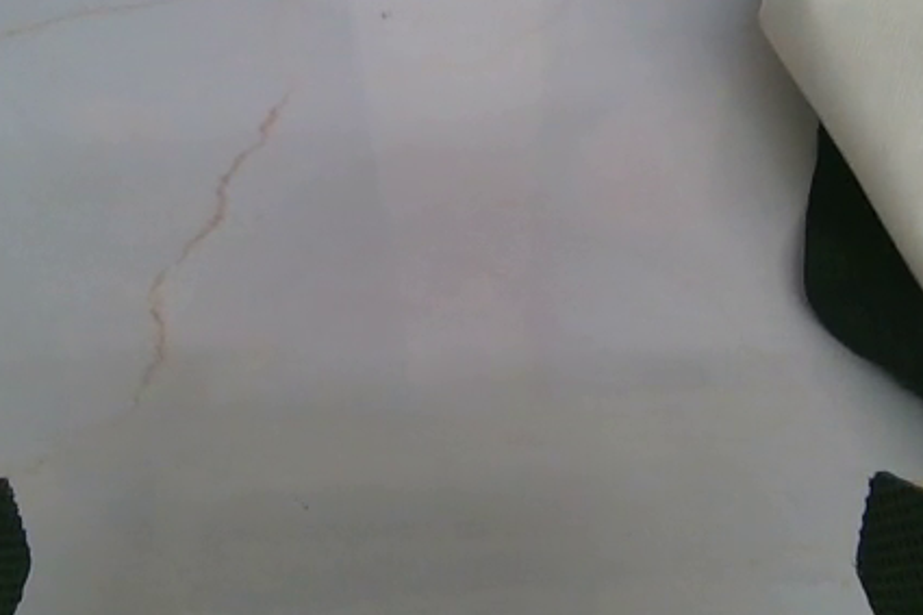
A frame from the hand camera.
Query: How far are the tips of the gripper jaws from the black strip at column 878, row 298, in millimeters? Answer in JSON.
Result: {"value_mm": 133}
